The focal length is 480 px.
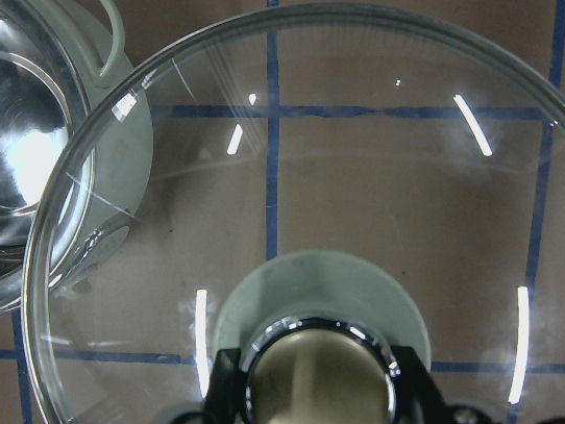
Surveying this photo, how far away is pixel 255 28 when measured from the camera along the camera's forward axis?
0.609ft

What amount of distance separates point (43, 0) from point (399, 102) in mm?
268

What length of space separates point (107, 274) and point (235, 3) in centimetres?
24.8

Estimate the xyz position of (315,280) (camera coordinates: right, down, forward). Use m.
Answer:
(0.011, 0.022, 0.156)

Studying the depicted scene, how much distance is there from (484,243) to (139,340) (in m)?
0.31

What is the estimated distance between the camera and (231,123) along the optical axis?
0.41 metres

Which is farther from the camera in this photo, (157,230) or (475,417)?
(157,230)

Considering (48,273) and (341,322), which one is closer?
(341,322)

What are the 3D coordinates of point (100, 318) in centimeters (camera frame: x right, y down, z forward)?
(-14.6, 8.5, 38.9)

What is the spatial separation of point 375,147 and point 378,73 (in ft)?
0.20

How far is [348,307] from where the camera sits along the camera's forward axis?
0.503 ft

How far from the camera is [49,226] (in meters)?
0.19

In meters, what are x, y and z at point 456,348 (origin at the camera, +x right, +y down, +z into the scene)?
(0.160, 0.126, 0.449)

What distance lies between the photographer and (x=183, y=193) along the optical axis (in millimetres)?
418

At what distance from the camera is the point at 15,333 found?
47.0cm

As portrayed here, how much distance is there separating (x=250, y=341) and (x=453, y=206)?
324mm

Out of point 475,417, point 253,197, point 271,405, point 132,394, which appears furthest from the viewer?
point 253,197

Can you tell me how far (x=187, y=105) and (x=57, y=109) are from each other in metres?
0.10

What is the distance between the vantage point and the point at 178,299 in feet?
1.32

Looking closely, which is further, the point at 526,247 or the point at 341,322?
the point at 526,247

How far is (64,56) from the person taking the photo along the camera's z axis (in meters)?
0.29

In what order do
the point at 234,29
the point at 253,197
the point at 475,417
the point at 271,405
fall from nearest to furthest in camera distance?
the point at 475,417, the point at 271,405, the point at 234,29, the point at 253,197

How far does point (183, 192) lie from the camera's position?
417mm
